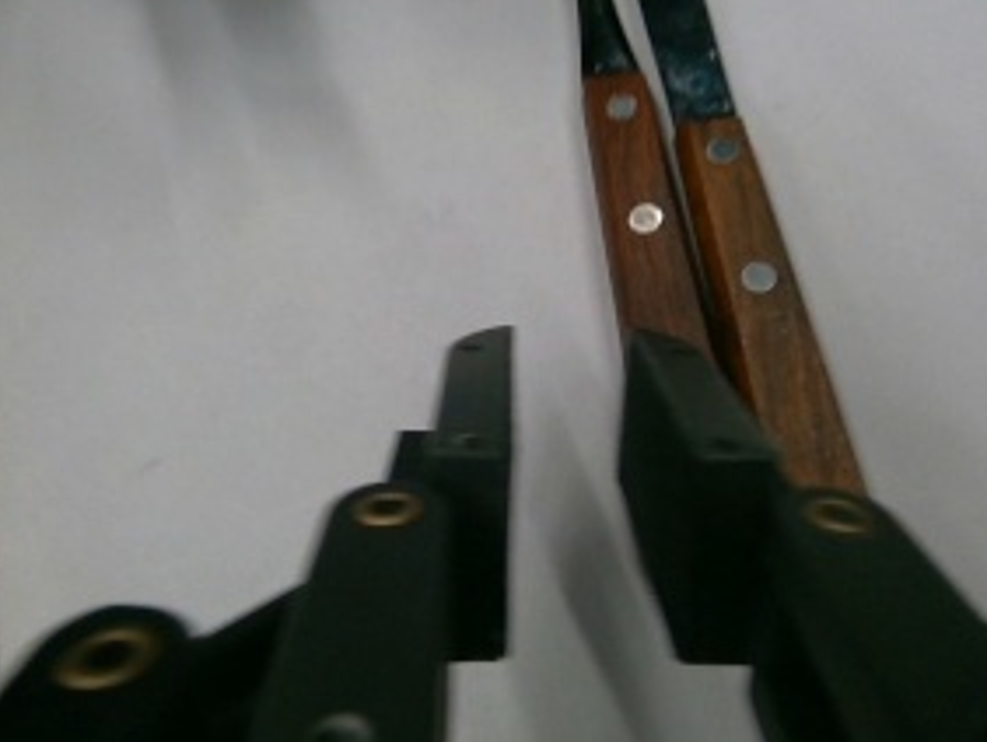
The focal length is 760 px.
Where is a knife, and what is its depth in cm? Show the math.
Position in the image: (768, 351)
Edges: (693, 216), (766, 192)
Size in the image = √((766 - 693)² + (216 - 192)²) = 77 px
Real size ≈ 1.3 cm
Distance = focal length × real size / size in the image = 760 × 1.3 / 77 = 12.8 cm
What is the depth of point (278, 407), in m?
0.139
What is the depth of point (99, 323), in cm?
15.2
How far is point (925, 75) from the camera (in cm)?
15.3
